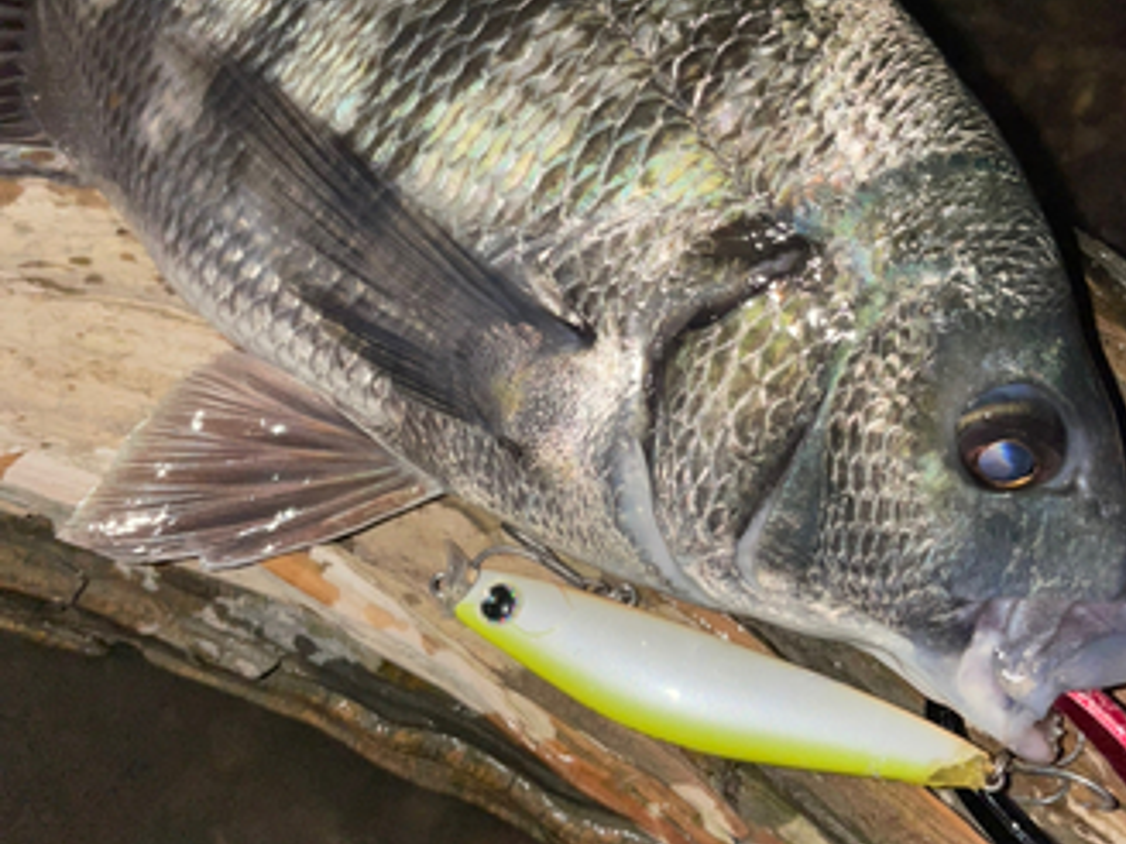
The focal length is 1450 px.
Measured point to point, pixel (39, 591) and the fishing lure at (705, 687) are 13.1 cm apart.
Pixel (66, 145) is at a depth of 26.2 cm.
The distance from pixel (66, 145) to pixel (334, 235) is 7.1 cm.
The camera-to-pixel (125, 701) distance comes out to 27.1 cm.
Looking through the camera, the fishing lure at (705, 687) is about 22.9 cm away.
